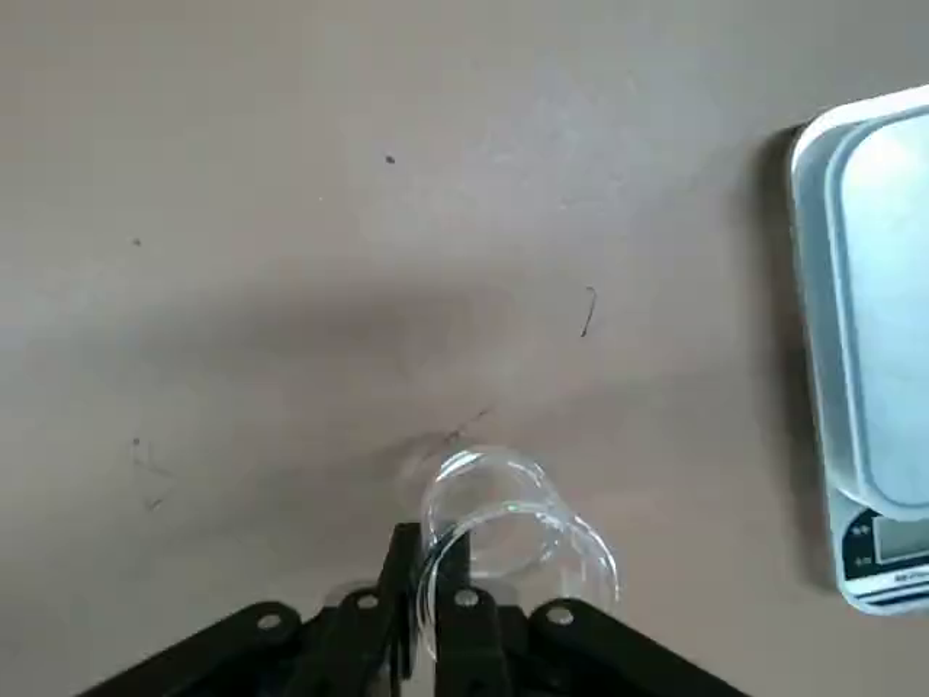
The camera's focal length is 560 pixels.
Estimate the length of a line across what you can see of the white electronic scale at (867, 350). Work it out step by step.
Actual span ≈ 19.8 cm
Edge pixels: (858, 102), (858, 609)
Span in the image = 609 - 102 = 507 px
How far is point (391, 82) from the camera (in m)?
0.207
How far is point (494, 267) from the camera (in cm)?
22.1
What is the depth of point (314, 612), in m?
0.247
